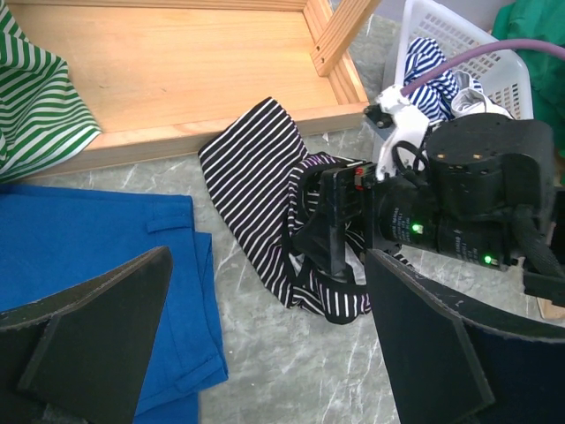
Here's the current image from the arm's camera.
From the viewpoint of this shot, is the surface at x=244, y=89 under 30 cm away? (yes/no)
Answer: no
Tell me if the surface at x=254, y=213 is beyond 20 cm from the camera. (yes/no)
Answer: yes
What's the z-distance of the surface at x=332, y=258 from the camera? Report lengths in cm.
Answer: 32.8 cm
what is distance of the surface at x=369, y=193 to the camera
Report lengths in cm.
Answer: 31.3 cm
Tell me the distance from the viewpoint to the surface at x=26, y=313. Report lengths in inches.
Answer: 3.1 in
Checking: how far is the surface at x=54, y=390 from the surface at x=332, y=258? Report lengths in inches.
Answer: 10.7 in
